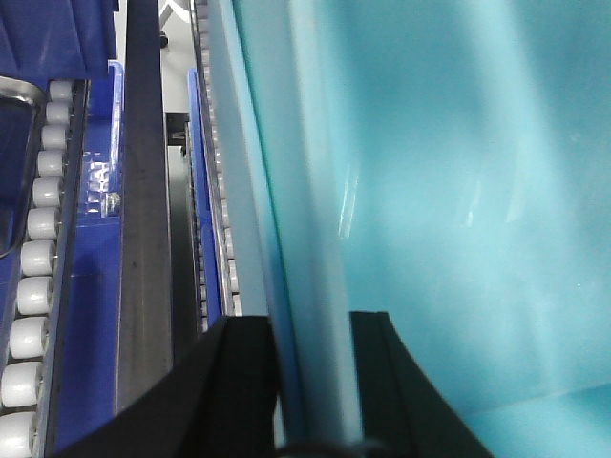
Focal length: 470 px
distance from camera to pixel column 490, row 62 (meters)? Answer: 0.230 meters
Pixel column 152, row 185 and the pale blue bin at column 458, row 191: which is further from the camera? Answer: pixel column 152, row 185
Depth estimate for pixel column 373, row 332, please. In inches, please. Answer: 3.9 inches
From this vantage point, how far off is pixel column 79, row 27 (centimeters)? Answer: 47.4 centimeters
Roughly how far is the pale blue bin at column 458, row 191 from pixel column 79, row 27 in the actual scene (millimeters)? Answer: 422 millimeters
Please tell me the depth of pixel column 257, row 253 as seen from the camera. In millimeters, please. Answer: 114 millimeters
